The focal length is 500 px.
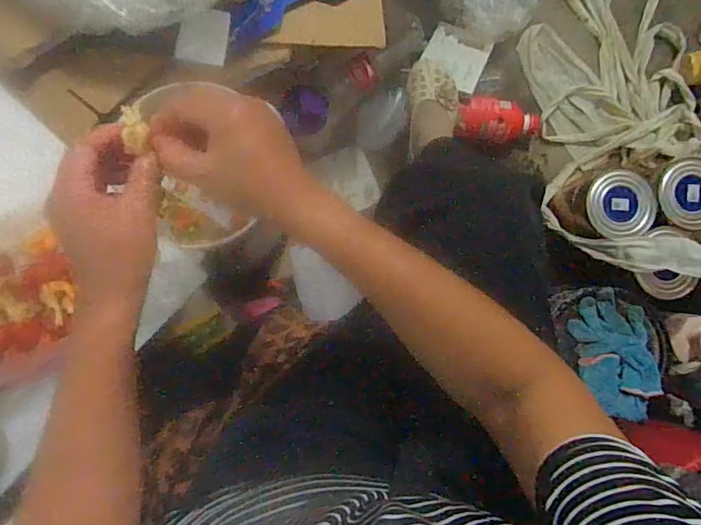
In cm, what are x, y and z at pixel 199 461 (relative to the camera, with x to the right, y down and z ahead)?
(-15.5, 20.5, 53.0)

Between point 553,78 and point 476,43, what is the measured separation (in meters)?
0.18

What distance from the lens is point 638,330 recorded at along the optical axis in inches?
31.74

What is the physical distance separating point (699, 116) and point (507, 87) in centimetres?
36.9

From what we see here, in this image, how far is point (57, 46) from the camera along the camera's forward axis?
65.6 cm

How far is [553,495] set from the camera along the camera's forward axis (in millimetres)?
284

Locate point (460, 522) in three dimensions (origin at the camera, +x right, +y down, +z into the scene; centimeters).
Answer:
(6.6, 15.5, 29.6)

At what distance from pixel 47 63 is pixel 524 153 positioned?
2.621 ft

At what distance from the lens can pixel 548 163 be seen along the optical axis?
99.3cm

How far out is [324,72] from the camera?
0.96m

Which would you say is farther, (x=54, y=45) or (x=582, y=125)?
(x=582, y=125)

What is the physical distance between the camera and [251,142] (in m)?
0.34

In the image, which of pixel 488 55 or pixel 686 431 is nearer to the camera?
pixel 686 431

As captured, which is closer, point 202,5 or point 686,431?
point 202,5

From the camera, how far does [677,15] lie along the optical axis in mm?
977

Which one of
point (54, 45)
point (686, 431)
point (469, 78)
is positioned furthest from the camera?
point (469, 78)

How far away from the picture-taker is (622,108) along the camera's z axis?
3.180 feet

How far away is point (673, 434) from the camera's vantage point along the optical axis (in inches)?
29.98

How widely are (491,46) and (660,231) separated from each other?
18.42 inches

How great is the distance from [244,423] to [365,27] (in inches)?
23.15

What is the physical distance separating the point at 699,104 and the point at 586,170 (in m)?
0.24

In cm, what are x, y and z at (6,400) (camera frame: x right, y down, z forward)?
(-32.4, 13.1, 49.9)

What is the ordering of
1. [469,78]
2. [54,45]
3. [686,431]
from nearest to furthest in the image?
[54,45] < [686,431] < [469,78]
